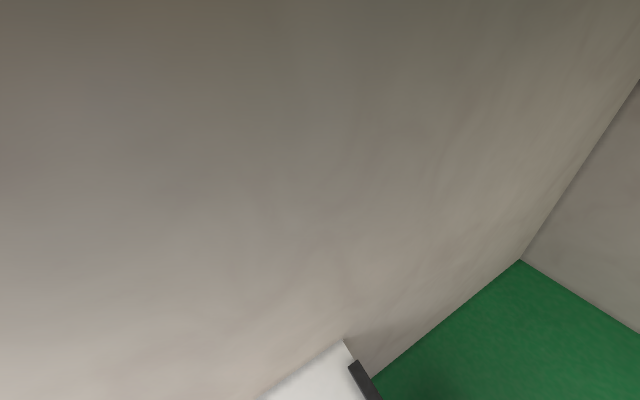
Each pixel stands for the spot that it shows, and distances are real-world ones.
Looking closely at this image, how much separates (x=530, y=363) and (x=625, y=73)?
7.026 feet

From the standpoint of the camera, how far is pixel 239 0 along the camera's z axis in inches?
13.56

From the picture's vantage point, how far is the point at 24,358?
1.490 ft

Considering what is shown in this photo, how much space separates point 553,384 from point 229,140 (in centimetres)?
287.7

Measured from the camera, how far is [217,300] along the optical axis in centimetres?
63.3

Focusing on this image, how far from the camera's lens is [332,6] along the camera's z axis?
0.41 metres

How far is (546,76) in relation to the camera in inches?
35.44

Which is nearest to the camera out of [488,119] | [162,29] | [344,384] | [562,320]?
[162,29]

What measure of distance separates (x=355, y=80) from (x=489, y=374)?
2.57 meters

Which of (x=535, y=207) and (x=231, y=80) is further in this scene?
(x=535, y=207)

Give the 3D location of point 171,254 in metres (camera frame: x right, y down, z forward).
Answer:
(-0.307, 0.113, 0.497)

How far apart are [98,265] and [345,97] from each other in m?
0.57

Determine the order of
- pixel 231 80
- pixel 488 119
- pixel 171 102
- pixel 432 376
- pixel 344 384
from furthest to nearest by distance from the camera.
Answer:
pixel 432 376
pixel 344 384
pixel 488 119
pixel 231 80
pixel 171 102

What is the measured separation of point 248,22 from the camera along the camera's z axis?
36.3 cm

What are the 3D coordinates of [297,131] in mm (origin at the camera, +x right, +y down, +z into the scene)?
(-47, -142, 498)

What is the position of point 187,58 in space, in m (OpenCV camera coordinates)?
(-0.192, -0.205, 0.348)

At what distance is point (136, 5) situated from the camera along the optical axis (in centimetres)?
29.8

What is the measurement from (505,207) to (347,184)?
4.403ft

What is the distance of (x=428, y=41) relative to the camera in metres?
0.55

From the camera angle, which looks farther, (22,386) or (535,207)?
(535,207)

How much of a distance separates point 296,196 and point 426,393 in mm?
2235

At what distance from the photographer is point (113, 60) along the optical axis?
0.31m

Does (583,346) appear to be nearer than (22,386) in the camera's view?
No
